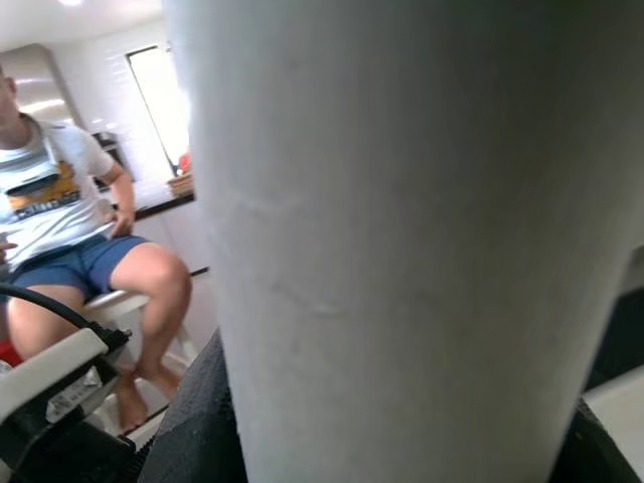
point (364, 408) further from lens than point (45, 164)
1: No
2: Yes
1
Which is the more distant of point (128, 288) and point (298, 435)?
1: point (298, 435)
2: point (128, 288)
2
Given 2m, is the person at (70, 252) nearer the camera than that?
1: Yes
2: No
1
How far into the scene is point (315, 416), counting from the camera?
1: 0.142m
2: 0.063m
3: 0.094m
2
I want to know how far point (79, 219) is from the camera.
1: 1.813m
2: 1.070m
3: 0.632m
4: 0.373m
2
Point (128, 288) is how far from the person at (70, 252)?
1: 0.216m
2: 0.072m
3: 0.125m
1
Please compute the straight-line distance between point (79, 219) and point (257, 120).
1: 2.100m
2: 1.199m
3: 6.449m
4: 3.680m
2
